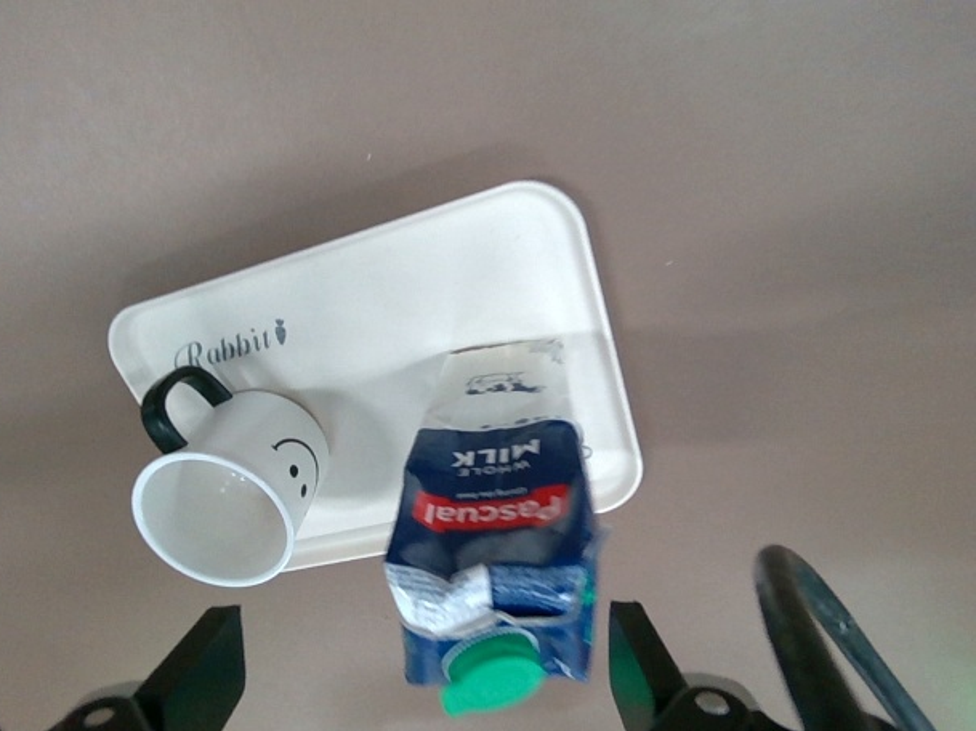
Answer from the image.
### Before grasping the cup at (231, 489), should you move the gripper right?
No.

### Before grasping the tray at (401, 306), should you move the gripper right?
No.

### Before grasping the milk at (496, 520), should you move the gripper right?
Yes.

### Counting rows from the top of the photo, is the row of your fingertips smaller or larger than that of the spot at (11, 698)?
The row number is smaller for the fingertips.

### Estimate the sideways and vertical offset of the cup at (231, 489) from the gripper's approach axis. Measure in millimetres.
To line the gripper up with the cup at (231, 489) in its own frame, it should move 140 millimetres left and 34 millimetres down.

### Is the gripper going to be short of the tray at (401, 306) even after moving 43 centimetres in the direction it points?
No.

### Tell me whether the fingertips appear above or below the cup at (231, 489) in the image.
The fingertips appear below the cup at (231, 489) in the image.

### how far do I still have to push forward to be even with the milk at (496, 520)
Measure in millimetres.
The gripper's remaining advance to be level with the milk at (496, 520) is 51 millimetres.

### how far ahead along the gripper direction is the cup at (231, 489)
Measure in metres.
The fingertips would draw even with the cup at (231, 489) after a forward move of 0.237 metres.

